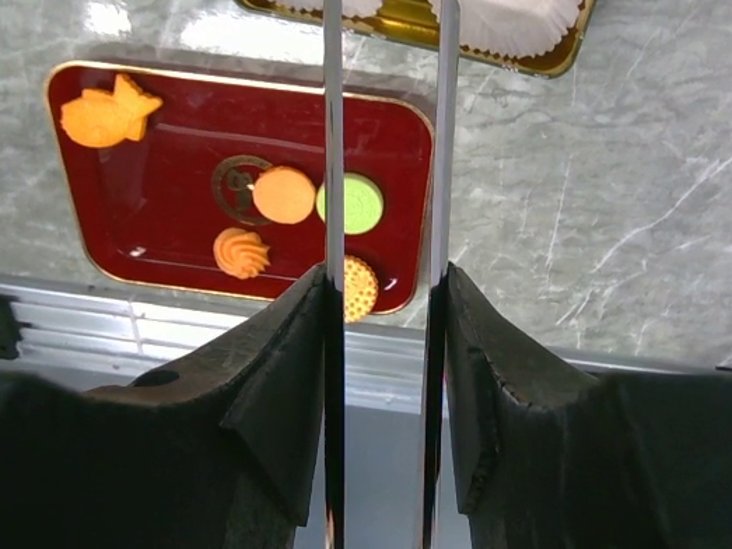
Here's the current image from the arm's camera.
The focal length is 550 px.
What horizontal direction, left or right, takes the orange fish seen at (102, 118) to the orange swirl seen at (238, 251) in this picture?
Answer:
right
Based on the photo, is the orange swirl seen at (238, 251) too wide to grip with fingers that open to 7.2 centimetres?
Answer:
No
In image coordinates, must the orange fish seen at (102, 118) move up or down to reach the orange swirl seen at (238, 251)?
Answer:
down
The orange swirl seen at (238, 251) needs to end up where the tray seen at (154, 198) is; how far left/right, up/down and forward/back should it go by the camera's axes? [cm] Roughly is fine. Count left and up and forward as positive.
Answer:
(6, 4, -1)
